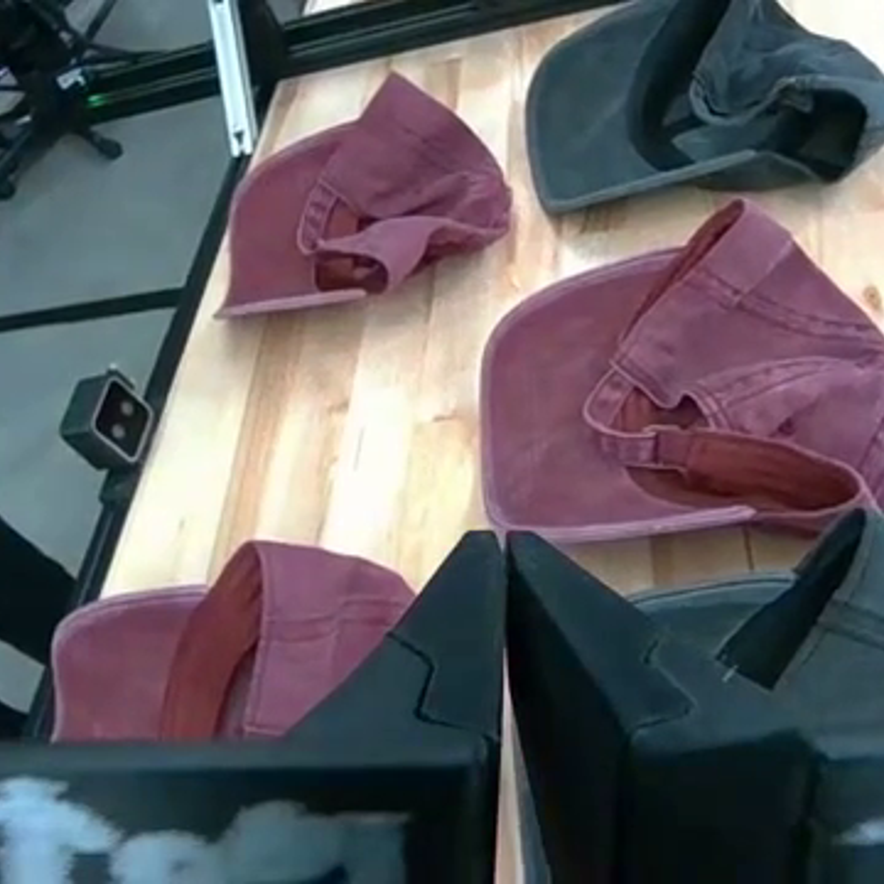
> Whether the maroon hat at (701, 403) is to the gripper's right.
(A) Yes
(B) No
A
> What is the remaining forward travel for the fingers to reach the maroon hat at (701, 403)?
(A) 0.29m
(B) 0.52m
A
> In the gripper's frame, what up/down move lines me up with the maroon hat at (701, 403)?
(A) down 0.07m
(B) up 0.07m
A
